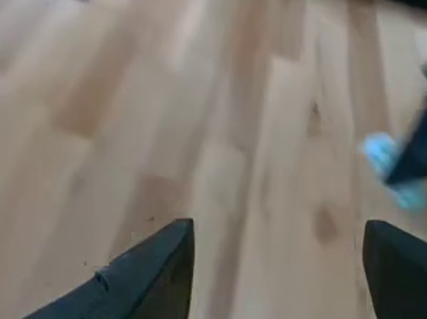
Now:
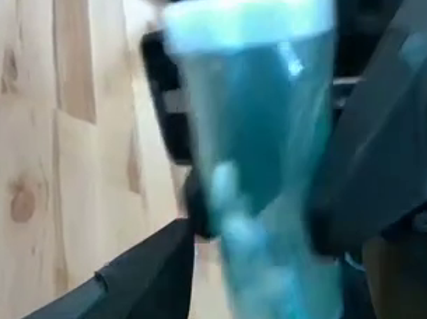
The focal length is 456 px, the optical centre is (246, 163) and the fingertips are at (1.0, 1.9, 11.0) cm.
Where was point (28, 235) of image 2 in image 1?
[331, 254]
